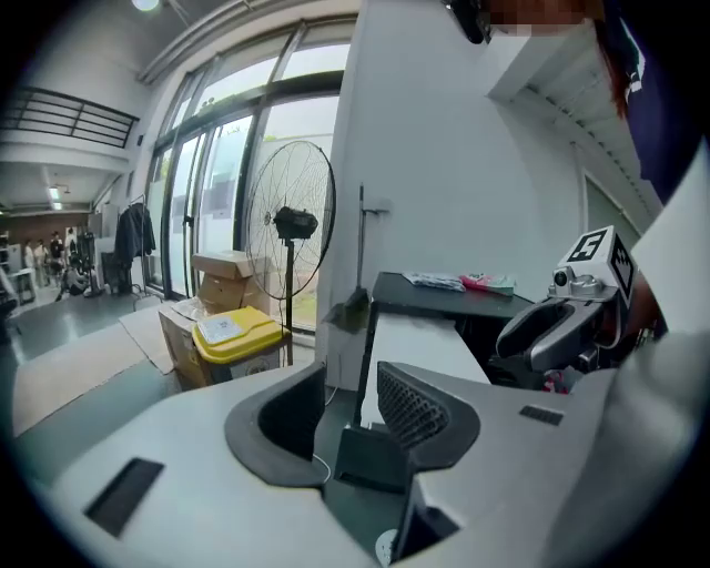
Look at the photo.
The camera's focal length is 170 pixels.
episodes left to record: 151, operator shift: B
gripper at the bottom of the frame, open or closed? Partly open.
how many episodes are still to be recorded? There are 151 episodes left to record.
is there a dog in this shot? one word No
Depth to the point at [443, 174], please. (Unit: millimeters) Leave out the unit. 929
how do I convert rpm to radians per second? Multiply the rpm by 2π and divide by 60, which is roughly rpm times 0.105.
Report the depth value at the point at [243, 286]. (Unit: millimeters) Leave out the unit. 1030
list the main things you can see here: A large standing fan, a bin with a yellow lid, cardboard boxes, a black-topped table with packets on it, glass doors, clothes on a rack, a second gripper with a marker block, and part of a person.
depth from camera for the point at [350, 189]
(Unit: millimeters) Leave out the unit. 1017
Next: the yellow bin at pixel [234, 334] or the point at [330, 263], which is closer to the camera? yellow bin at pixel [234, 334]
